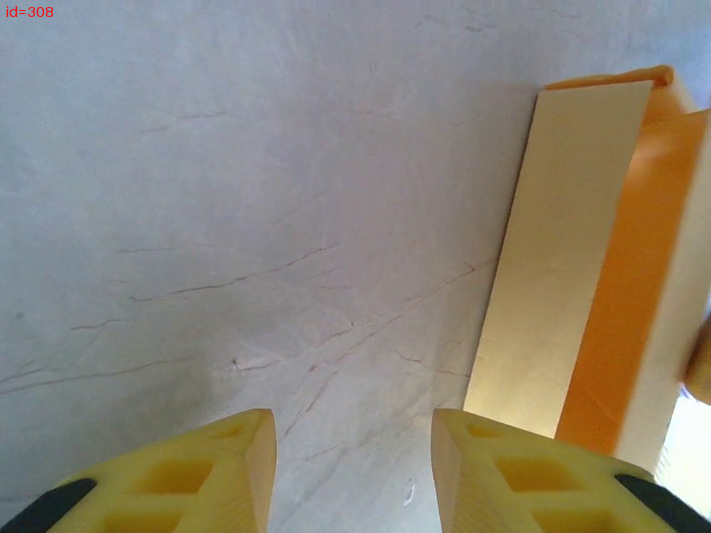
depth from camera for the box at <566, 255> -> 14.7 centimeters
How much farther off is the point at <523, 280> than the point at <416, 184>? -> 3.1 centimeters
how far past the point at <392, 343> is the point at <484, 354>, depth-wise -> 3.3 centimeters
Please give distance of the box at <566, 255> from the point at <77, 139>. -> 14.1 centimeters
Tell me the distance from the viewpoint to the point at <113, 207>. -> 7.6 centimeters
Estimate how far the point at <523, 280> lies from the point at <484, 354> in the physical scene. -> 3.4 centimeters
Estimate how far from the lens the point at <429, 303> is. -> 14.9 centimeters
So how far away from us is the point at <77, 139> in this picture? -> 7.0 centimeters
